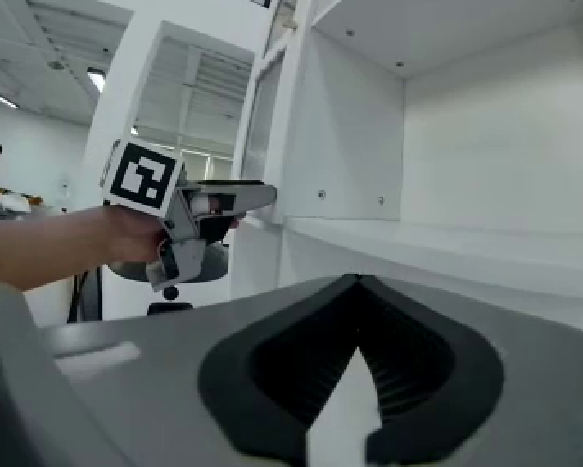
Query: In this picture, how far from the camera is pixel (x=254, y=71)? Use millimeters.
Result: 540 millimeters
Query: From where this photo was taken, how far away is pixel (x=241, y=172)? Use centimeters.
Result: 56.1 centimeters
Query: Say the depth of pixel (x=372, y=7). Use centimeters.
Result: 23.2 centimeters
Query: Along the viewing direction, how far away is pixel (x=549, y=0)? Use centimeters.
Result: 10.3 centimeters
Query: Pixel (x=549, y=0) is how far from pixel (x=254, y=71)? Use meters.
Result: 0.617 meters
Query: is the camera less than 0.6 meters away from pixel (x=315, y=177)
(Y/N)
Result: Y
